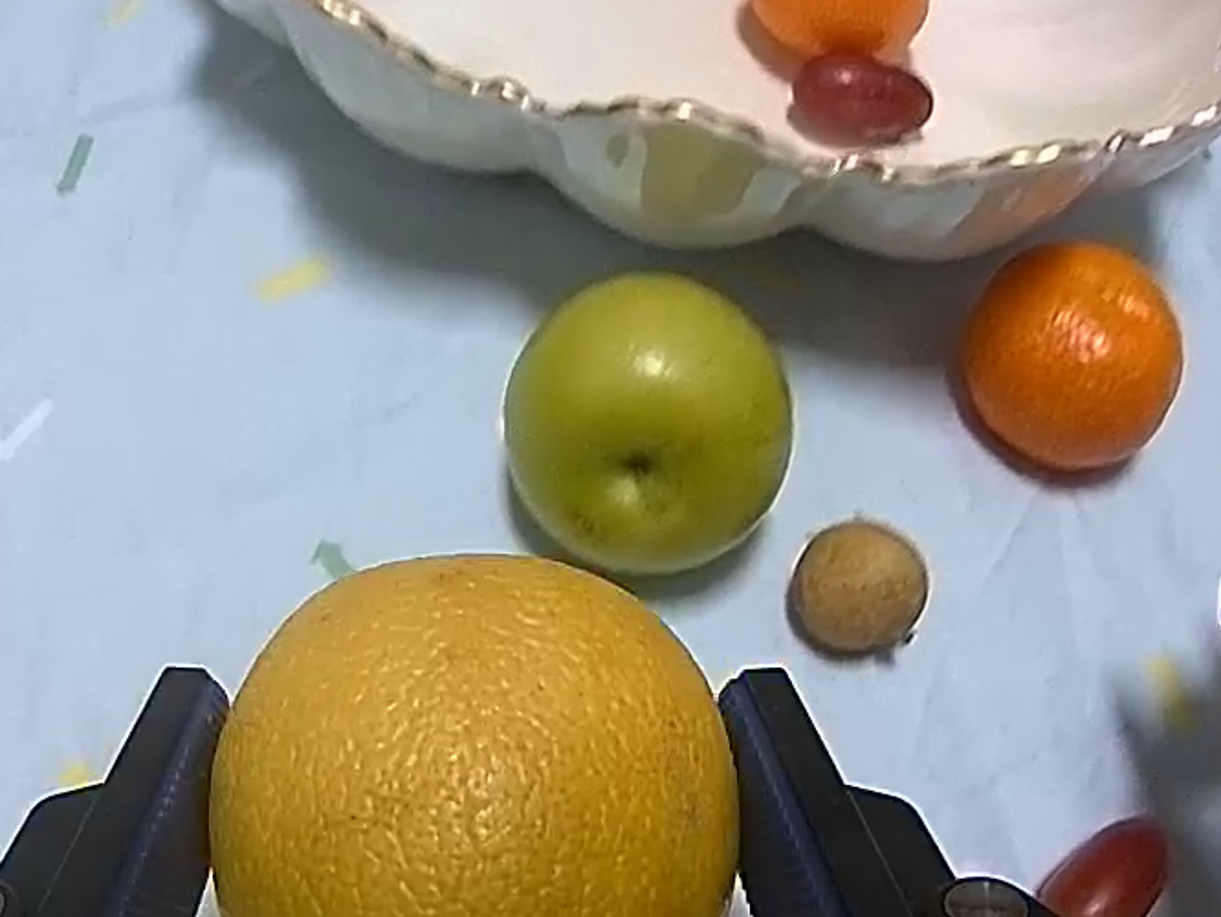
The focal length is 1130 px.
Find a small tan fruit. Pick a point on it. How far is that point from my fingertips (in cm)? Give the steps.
Where the fingertips would meet: at (468, 700), depth ≈ 13.1 cm
Small tan fruit: at (855, 585), depth ≈ 17.3 cm
Forward = object depth − fingertip depth = 17.3 − 13.1 = 4.2 cm
Right of the fingertips ≈ 6.2 cm
Down from the fingertips ≈ -0.6 cm
Total distance = √(forward² + right² + down²) = √(4.2² + 6.2² + (-0.6)²) = 7.5 cm
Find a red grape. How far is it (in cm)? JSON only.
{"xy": [846, 98], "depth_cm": 23.7}
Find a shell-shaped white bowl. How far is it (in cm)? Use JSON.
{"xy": [479, 22], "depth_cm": 27.0}
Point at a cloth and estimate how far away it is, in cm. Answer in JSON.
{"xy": [41, 338], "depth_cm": 21.6}
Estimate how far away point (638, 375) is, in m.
0.17
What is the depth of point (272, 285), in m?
0.23
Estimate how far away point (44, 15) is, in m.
0.28
